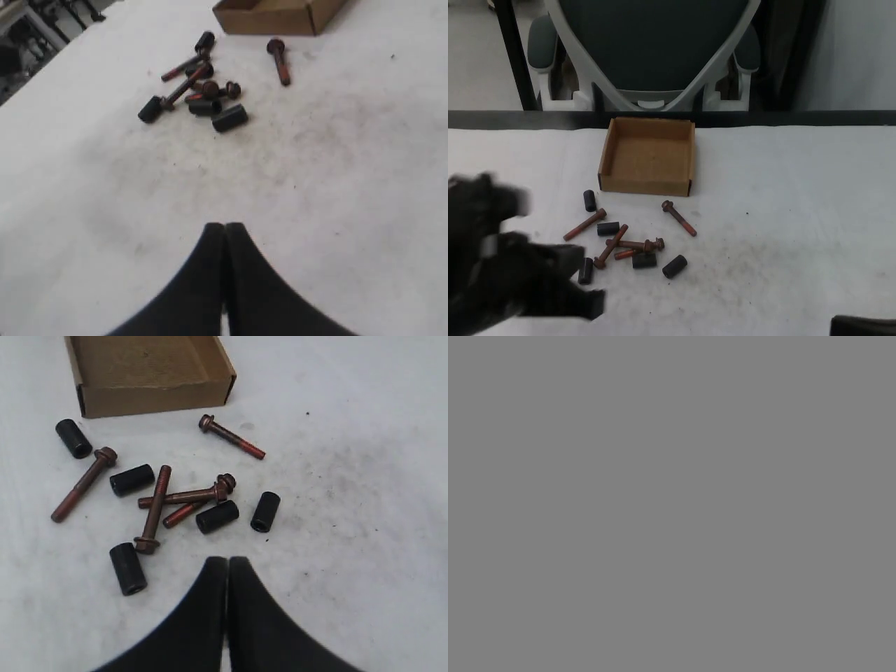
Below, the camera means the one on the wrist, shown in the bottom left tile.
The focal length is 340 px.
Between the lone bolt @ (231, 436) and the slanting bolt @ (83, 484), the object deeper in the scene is the lone bolt.
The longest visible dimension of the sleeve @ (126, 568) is 36 mm.
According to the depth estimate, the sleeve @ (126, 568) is 243 mm from the camera.
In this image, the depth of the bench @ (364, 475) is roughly 361 mm.
